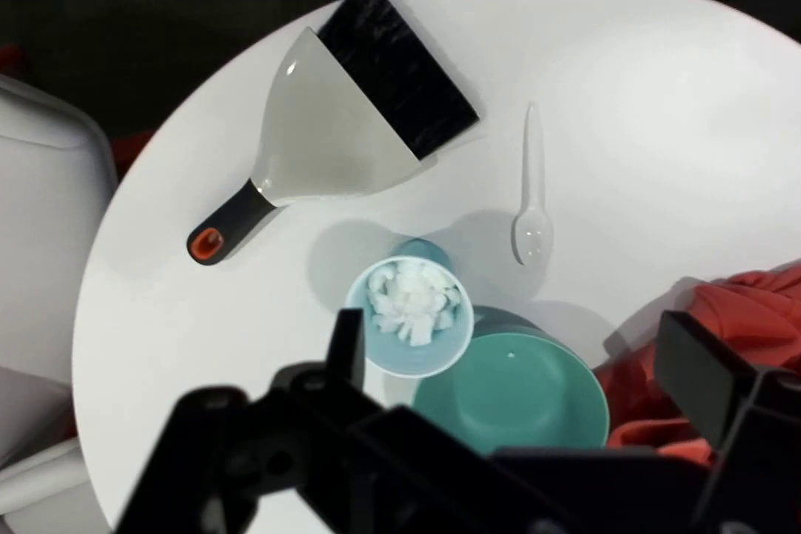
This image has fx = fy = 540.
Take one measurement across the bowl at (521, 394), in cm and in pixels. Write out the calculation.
Physical size ≈ 16.9 cm
Edges: (412, 398), (601, 387)
Apparent size = √((601 - 412)² + (398 - 387)²) = 189 px
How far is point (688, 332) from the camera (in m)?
0.142
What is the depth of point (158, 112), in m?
1.270
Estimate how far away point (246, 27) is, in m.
1.207
